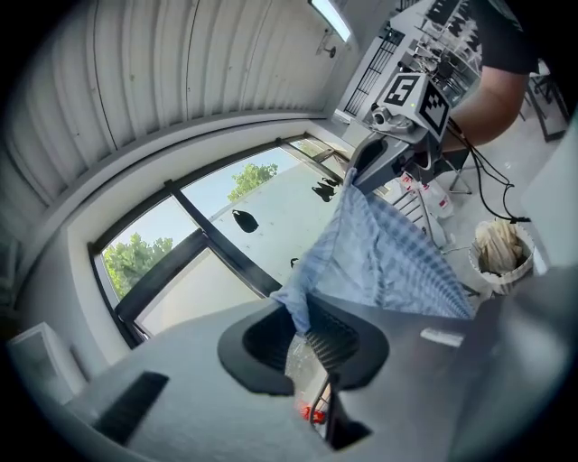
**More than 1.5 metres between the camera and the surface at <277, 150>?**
yes

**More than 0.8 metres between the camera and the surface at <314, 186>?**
yes

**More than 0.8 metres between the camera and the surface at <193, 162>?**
yes

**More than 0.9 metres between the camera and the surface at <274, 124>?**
yes

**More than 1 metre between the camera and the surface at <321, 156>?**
yes

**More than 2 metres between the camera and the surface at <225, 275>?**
no

